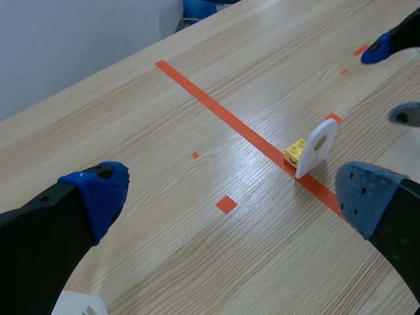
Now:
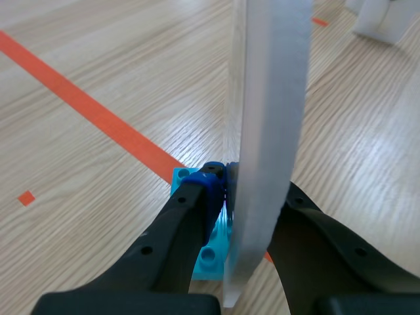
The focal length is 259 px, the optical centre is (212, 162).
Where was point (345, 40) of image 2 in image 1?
[395, 67]
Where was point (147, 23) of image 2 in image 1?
[250, 56]
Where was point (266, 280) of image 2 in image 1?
[312, 204]
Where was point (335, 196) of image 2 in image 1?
hidden
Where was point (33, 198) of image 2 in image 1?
[198, 155]
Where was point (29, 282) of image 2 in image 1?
[202, 190]
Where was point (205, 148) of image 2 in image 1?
[285, 138]
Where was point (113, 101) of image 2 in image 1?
[232, 108]
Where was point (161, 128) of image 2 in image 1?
[260, 125]
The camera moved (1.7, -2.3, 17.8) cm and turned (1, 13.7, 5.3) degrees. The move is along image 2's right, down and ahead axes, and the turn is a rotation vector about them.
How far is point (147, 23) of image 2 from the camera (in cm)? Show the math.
Match in image 1: (250, 56)
Lens distortion: small
Corrected for the turn = (250, 56) rotated by (-1, -13.7, -5.3) degrees = (178, 61)
Shift in y = 61 − 23 = 38 px
Pixels from centre = 61 − 162 = -101 px
Depth = (focal length × move down − pixels from centre × move ahead) ÷ shift = (259 × (-2.3) − (-101) × 17.8) ÷ 38 = (-595.7 − (-1797.8)) ÷ 38 = 1202.1 ÷ 38 = 31.6 cm
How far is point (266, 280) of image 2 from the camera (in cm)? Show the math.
Match in image 1: (312, 204)
Lens distortion: small
Corrected for the turn = (312, 204) rotated by (-1, -13.7, -5.3) degrees = (249, 200)
Shift in y = 200 − 280 = -80 px
Pixels from centre = 200 − 162 = 38 px
Depth = (focal length × move down − pixels from centre × move ahead) ÷ shift = (259 × (-2.3) − 38 × 17.8) ÷ (-80) = (-595.7 − 676.4) ÷ (-80) = -1272.1 ÷ (-80) = 15.9 cm
